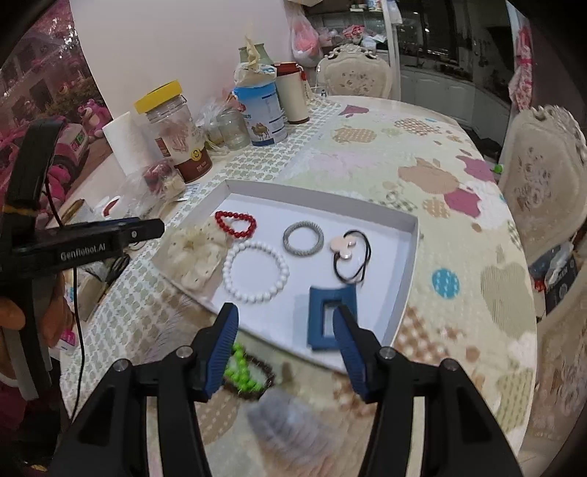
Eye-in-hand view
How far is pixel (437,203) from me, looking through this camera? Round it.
30 centimetres
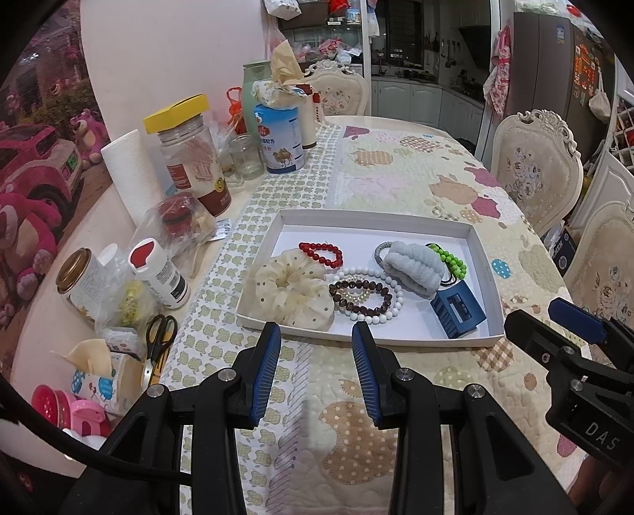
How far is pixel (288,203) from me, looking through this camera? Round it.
48 centimetres
